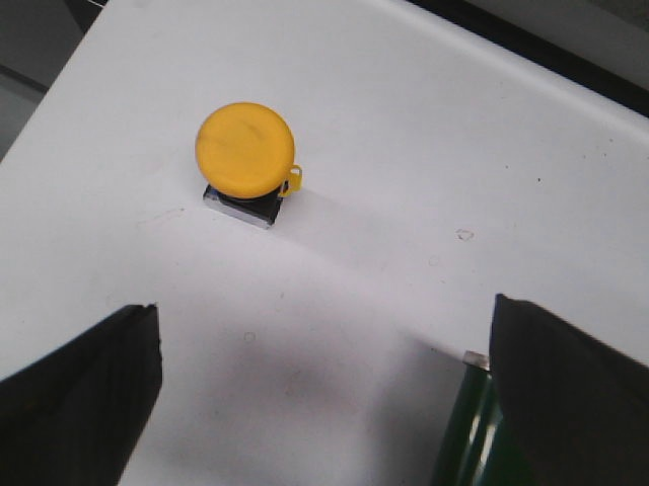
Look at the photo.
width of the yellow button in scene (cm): 3.7
